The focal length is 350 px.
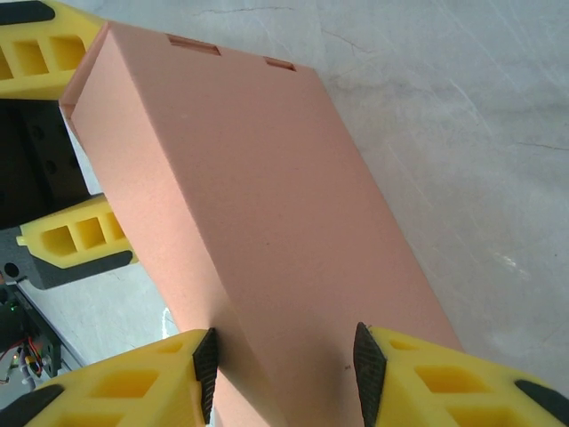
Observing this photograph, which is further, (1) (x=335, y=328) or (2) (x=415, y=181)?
(2) (x=415, y=181)

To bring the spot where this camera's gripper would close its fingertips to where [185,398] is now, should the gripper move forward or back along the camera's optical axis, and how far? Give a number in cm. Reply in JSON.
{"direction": "back", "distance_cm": 2.7}

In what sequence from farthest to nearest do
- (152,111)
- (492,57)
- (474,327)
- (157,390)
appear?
(474,327) → (492,57) → (152,111) → (157,390)

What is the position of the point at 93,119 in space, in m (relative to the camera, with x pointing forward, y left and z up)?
(0.104, 0.056, 0.029)

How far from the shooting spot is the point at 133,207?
10.3 centimetres

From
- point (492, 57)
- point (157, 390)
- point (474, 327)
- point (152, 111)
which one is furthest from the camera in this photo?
point (474, 327)

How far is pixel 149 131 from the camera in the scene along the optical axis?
0.291 feet

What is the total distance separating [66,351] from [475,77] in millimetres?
517

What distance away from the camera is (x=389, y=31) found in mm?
143

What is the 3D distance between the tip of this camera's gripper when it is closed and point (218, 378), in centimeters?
2.2

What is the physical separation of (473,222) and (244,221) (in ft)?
0.32

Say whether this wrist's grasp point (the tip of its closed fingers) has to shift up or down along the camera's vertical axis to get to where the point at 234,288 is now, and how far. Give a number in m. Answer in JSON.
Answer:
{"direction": "up", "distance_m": 0.017}

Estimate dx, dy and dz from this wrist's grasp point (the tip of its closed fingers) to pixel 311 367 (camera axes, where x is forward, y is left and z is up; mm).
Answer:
(-2, -7, -5)

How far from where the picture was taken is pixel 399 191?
0.504ft

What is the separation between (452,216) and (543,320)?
50 millimetres

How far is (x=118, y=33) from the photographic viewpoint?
0.298ft

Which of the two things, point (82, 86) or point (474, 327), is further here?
point (474, 327)

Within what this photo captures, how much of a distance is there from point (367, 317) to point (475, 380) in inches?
2.08

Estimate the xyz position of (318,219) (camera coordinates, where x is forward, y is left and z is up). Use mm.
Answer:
(120, -13, -2)

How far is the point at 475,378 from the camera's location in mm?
63

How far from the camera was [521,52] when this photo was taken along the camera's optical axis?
119mm

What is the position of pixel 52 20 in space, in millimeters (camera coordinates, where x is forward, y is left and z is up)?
(112, 73, 62)

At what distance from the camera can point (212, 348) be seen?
87 mm

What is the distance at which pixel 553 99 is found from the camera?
0.12 meters

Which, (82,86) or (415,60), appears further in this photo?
(415,60)

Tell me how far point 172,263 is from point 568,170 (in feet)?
0.44
